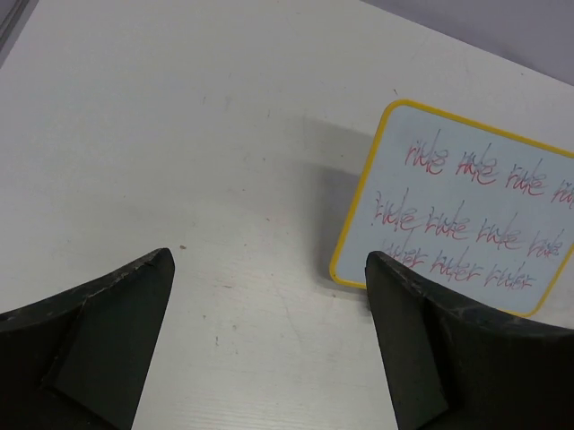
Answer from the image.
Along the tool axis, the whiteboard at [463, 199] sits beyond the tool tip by 0.182 metres.
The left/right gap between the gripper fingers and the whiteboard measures 0.207 metres to the right.
